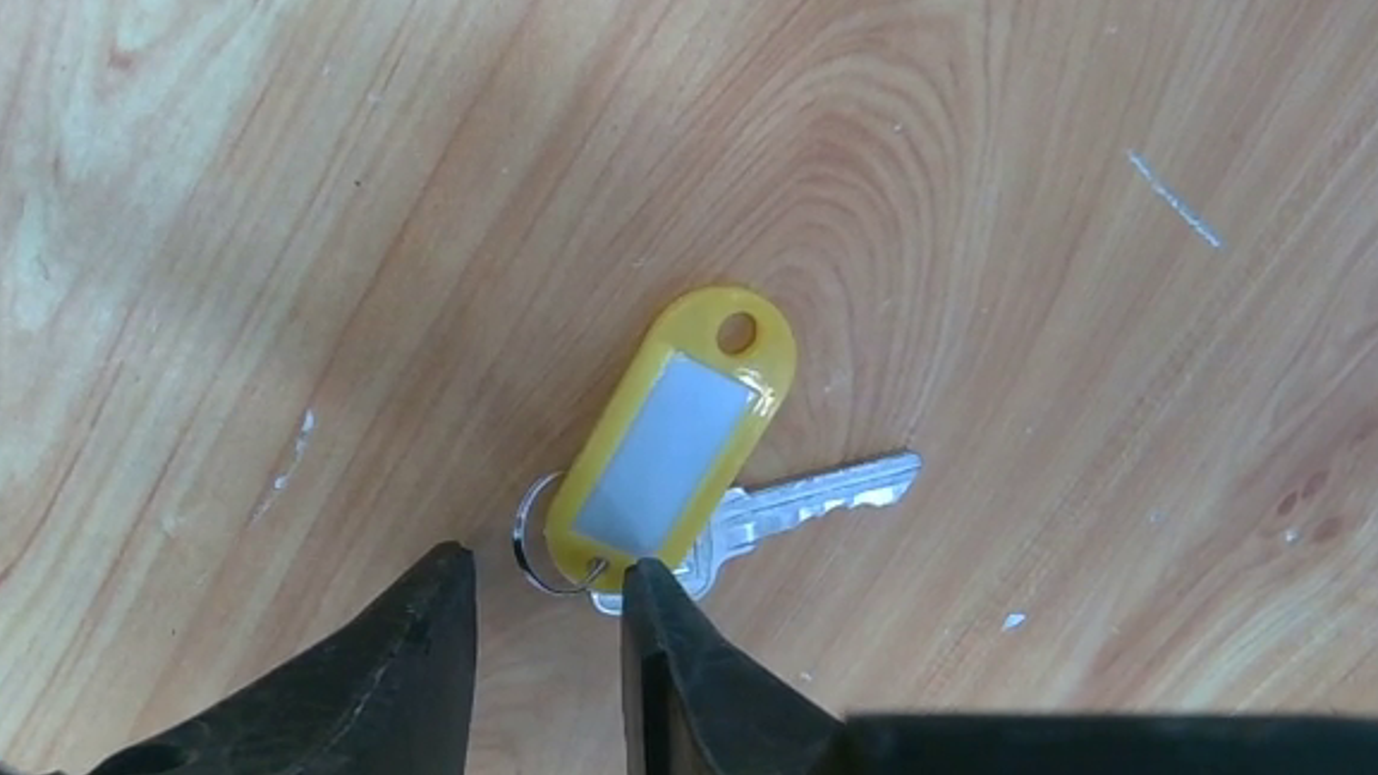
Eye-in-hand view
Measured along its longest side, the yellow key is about 4.9 centimeters.
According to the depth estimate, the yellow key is 14.1 centimeters from the camera.
